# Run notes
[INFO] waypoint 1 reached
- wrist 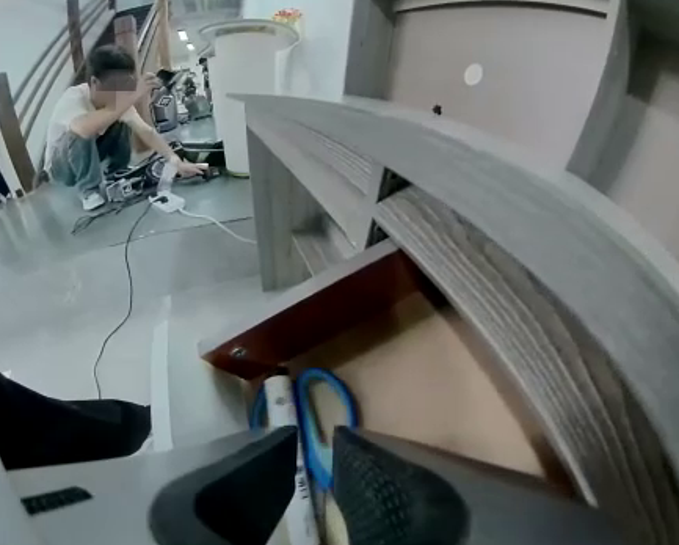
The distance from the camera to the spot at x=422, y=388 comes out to 135 mm.
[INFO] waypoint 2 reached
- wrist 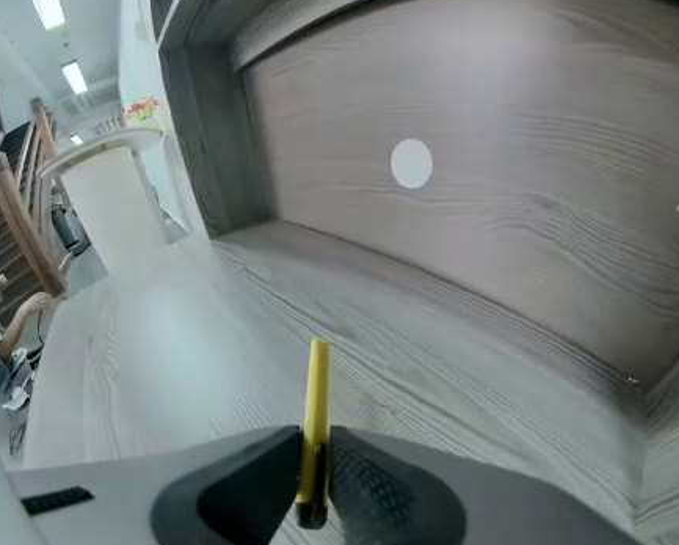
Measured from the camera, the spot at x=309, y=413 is 103 mm away.
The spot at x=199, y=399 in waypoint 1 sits 104 mm from the camera.
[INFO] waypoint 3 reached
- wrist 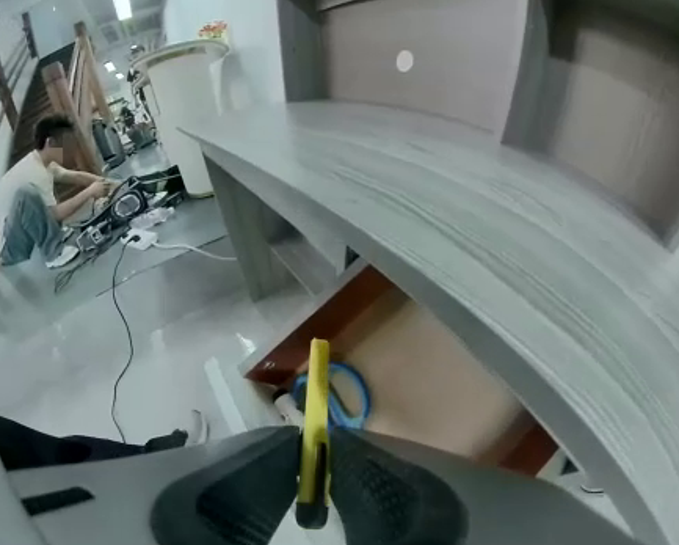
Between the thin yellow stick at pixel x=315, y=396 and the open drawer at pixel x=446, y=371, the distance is 120 mm.
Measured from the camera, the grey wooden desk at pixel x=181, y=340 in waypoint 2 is 193 mm away.
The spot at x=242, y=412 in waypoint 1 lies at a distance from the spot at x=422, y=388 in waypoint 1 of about 123 mm.
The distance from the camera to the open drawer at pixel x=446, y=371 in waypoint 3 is 174 mm.
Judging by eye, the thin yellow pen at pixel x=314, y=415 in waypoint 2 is 103 mm from the camera.
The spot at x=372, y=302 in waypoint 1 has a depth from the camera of 162 mm.
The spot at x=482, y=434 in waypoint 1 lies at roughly 109 mm from the camera.
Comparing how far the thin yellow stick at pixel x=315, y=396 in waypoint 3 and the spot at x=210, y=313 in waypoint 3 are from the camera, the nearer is the thin yellow stick at pixel x=315, y=396 in waypoint 3.
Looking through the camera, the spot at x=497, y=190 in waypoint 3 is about 143 mm away.
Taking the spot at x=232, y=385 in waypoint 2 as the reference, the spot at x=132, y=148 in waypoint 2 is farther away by 635 mm.
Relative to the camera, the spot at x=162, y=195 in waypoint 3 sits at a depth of 1153 mm.
